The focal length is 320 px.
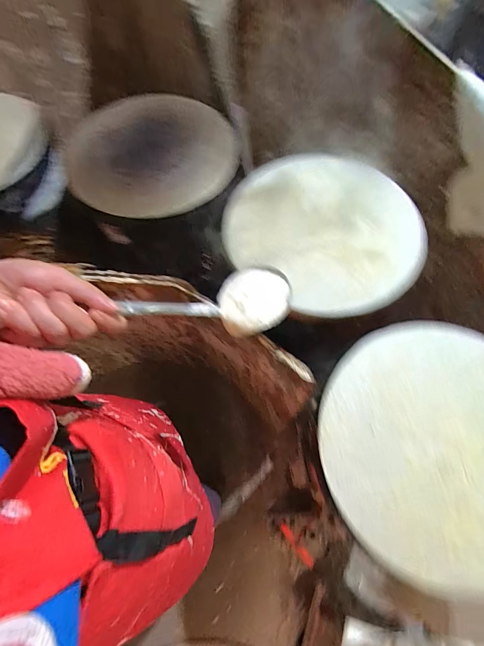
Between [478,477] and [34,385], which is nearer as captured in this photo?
[34,385]

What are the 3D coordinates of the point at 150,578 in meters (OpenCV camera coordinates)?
(-0.122, 0.342, 0.399)

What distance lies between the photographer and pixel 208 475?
1.277 meters

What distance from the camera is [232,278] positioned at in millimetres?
446

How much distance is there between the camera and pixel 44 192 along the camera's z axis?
77.4 centimetres

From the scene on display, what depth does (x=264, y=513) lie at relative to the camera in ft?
3.739

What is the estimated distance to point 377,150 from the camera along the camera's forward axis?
2.642ft

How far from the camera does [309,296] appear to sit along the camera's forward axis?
0.570m

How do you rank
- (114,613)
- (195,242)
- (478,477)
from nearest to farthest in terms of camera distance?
(114,613)
(478,477)
(195,242)

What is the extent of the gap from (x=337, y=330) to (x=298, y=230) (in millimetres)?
409

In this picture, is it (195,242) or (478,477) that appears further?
(195,242)

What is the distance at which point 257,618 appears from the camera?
997 millimetres

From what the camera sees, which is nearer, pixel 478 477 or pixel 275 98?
pixel 478 477

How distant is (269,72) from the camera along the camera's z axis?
107.4 centimetres

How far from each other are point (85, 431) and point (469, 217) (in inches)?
30.85

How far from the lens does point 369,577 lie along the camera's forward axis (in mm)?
988

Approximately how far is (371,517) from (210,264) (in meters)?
0.689

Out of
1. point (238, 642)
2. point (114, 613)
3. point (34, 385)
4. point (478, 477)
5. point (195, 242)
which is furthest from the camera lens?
point (238, 642)

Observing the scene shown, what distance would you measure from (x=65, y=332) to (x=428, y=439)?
499 millimetres

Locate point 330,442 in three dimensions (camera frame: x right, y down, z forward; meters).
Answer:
(0.138, 0.184, 0.460)

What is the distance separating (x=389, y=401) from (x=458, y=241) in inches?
17.32

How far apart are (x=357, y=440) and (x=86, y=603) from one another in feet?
1.252

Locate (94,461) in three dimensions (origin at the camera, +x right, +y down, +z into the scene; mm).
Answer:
(-160, 154, 346)
